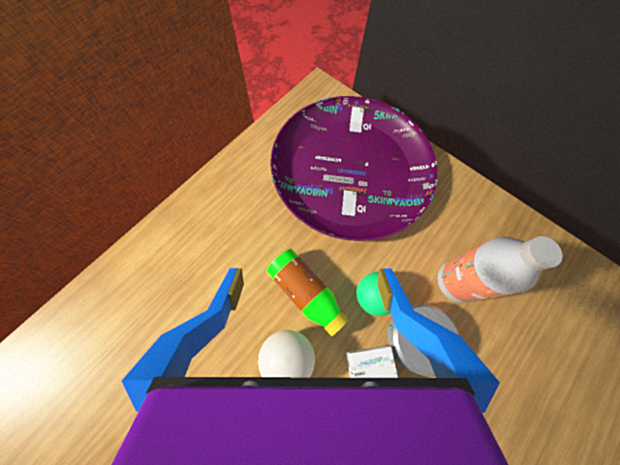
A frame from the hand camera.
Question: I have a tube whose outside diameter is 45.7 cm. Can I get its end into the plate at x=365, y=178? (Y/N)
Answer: N

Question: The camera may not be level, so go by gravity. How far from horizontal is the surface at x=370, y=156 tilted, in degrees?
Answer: 0

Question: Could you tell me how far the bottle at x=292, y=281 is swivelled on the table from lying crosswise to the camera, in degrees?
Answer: 48

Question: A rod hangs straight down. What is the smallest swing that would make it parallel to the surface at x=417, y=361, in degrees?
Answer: 89

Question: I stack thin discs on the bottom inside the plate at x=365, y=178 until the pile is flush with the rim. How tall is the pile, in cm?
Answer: 2.5

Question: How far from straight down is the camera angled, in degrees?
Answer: 20

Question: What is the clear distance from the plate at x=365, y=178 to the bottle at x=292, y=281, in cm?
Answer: 4.0

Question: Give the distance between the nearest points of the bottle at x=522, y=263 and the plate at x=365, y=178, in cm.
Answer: 7.2

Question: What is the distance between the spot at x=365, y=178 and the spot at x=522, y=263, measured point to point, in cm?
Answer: 24.6

